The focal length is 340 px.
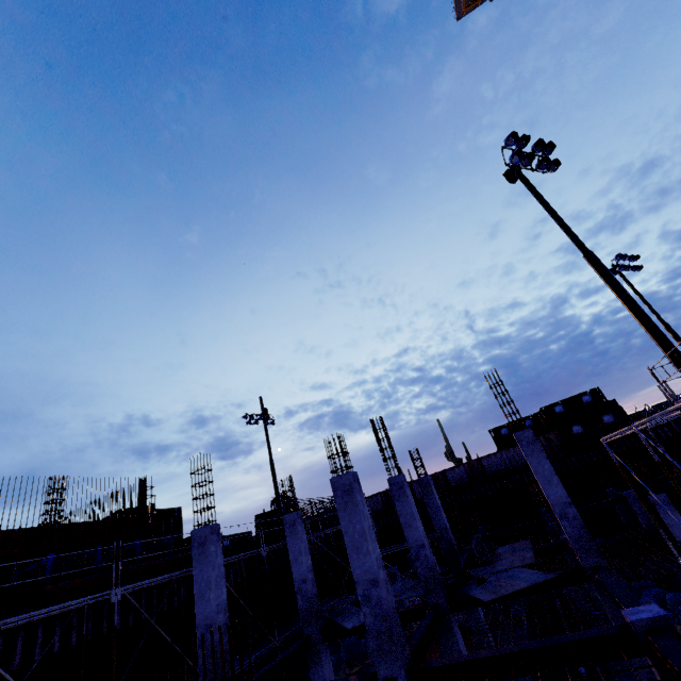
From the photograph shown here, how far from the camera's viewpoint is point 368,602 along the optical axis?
7824mm

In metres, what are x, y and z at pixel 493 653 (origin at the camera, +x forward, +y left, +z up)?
(6.77, -3.04, -6.23)

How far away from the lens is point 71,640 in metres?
11.0

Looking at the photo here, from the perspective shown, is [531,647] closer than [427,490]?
Yes

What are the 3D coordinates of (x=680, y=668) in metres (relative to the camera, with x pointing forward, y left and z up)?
(4.69, -4.68, -4.52)

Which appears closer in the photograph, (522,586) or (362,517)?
(362,517)

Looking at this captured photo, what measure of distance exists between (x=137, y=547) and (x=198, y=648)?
9.16 metres

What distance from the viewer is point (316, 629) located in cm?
1266

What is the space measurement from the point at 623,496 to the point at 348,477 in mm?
22583

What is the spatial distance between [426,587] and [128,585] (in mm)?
10217

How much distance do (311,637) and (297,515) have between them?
4.12 meters

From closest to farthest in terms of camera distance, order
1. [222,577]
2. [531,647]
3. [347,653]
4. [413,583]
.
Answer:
[531,647], [222,577], [413,583], [347,653]

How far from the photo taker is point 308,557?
14.1 meters

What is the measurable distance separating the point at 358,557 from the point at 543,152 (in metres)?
17.4

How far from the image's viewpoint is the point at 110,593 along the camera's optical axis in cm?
1141

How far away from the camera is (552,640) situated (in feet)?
21.5

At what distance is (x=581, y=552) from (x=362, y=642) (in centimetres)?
1362

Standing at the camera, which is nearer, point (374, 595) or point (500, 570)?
point (374, 595)

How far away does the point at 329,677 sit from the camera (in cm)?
1217

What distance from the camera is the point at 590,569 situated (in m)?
10.1

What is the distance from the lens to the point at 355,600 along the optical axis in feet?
52.7

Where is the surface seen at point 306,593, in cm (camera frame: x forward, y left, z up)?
(1323, 130, -982)

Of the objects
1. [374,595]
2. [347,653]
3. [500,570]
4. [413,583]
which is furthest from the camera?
[347,653]
